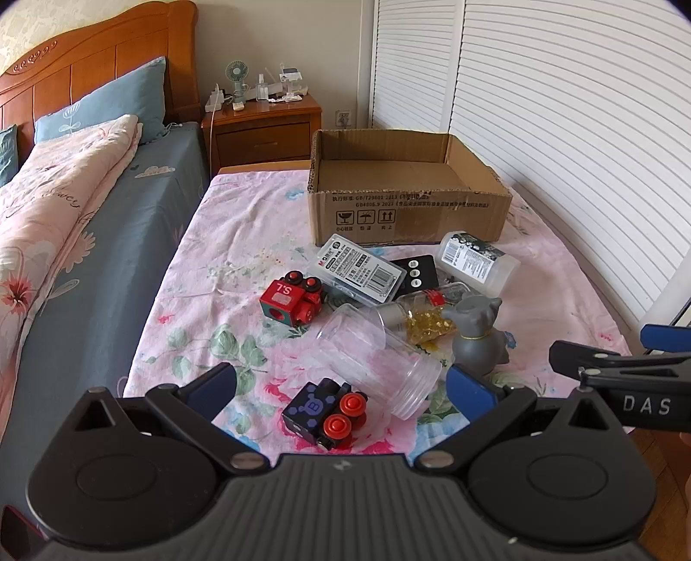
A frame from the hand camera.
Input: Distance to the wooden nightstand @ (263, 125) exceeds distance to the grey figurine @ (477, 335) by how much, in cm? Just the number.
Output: 85.5
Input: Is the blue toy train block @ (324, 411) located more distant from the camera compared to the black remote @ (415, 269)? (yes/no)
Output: No.
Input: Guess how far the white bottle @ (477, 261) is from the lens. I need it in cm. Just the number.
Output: 30.8
